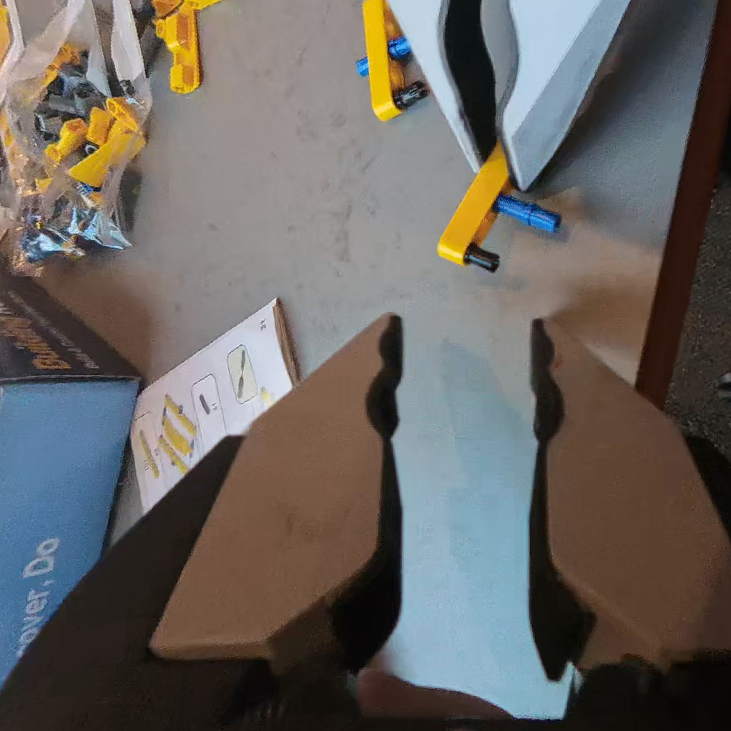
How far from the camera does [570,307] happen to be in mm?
142

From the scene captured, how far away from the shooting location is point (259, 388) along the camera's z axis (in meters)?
0.233

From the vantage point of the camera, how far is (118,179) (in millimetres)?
294

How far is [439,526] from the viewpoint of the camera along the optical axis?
0.569ft

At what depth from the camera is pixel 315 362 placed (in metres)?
0.213

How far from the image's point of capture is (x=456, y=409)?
0.169 metres

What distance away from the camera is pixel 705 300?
690 millimetres

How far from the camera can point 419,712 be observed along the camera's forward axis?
0.506ft

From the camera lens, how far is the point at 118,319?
0.315 m
